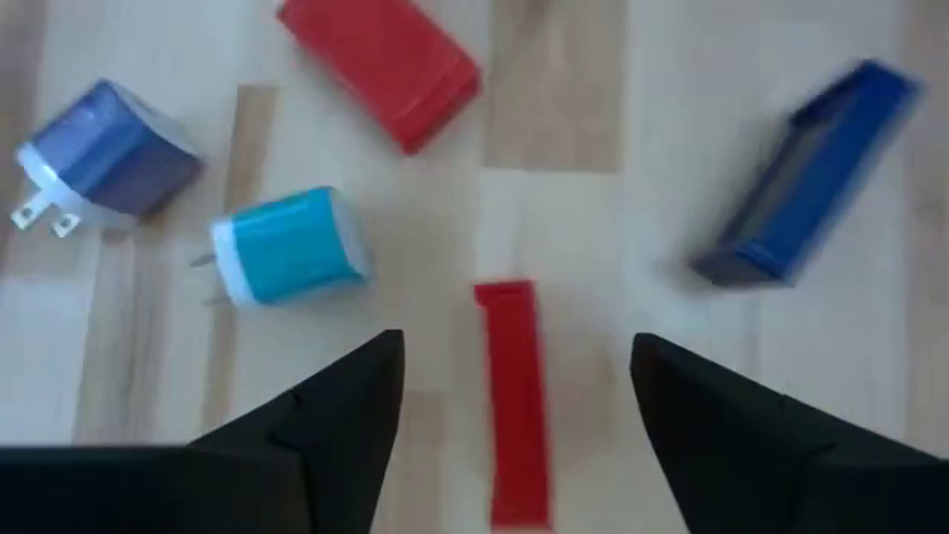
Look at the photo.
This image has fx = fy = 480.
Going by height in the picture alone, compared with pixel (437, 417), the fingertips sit higher.
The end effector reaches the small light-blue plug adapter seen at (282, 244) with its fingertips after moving 6.3cm left, 1.7cm up and 2.8cm forward.
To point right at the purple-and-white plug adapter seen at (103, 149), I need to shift 11.8cm left and 4.0cm up.
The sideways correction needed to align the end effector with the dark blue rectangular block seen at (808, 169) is 7.1cm right.
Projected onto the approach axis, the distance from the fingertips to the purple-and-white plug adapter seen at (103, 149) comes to 4.6cm.
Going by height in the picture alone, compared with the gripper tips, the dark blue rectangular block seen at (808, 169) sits higher.
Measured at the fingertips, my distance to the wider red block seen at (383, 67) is 9.6cm.
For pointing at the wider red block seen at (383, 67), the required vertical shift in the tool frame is up.
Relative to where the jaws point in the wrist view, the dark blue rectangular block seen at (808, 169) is 3.7cm up.
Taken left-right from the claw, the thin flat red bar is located 0.2cm left.
